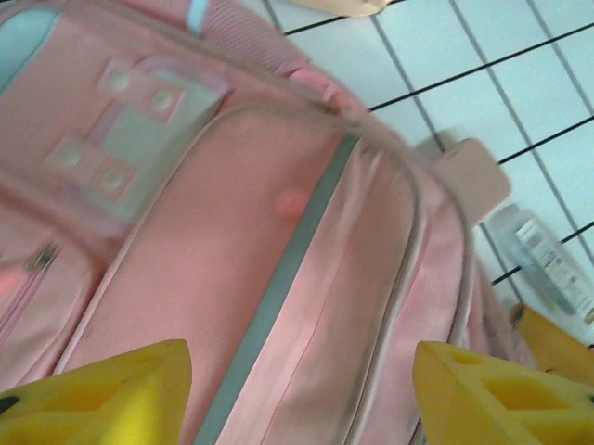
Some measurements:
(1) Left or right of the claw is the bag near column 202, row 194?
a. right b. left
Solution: b
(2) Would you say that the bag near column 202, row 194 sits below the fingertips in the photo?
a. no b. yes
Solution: a
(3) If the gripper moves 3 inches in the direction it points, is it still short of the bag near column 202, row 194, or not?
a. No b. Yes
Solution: b
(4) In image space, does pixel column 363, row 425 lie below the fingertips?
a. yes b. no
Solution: a
